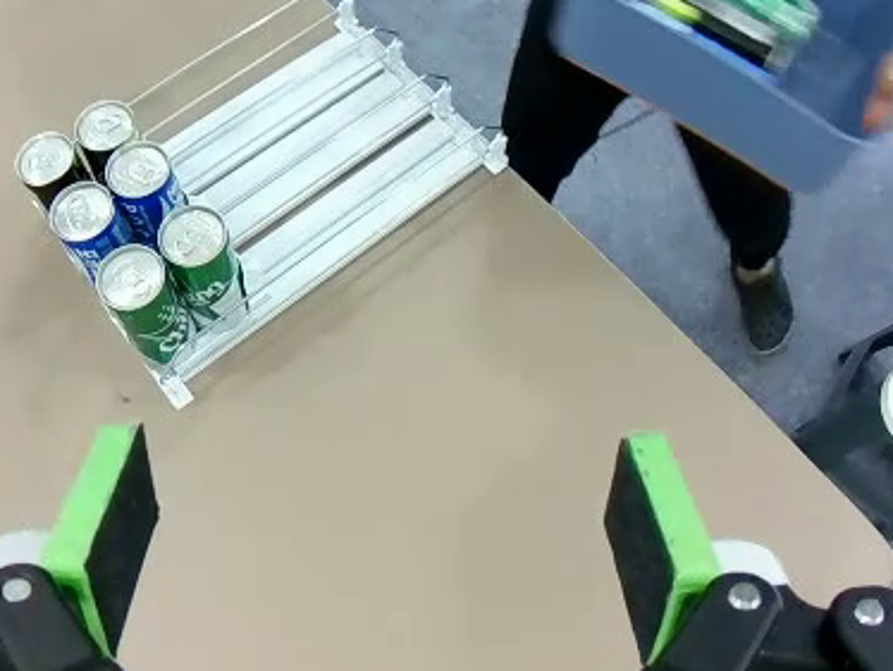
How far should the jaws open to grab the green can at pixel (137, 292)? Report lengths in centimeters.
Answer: 4.6 centimeters.
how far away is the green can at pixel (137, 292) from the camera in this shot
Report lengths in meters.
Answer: 0.598 meters.
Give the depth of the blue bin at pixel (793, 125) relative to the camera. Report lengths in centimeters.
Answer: 58.3 centimeters.
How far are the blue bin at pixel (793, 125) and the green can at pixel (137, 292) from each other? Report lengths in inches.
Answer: 19.6 inches.
